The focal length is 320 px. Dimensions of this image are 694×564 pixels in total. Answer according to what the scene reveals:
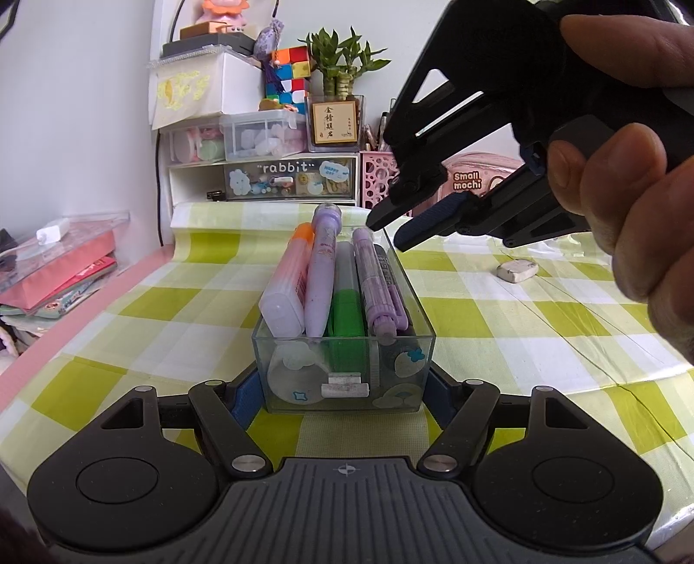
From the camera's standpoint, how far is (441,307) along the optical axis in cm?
23.1

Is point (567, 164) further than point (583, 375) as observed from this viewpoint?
No

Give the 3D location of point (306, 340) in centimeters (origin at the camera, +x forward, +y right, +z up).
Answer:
(11.6, -1.4, -1.7)

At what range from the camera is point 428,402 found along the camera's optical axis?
124mm

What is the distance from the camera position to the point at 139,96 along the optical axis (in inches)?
15.22

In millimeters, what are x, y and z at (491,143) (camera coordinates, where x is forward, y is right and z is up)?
(422, 221, 228)

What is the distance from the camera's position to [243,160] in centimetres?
31.2

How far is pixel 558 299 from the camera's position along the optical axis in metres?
0.240

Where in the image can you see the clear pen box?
(342, 373)

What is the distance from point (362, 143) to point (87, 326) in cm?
37.6

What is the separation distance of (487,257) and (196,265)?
0.997 ft

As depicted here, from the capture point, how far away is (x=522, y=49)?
76 mm

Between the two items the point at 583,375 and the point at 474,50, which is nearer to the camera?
the point at 474,50

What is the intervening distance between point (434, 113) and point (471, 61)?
2.7 centimetres

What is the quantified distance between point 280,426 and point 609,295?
31.9 cm

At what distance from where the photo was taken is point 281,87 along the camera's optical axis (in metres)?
0.355

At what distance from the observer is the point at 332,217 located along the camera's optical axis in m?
0.205

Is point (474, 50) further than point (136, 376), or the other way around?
point (136, 376)
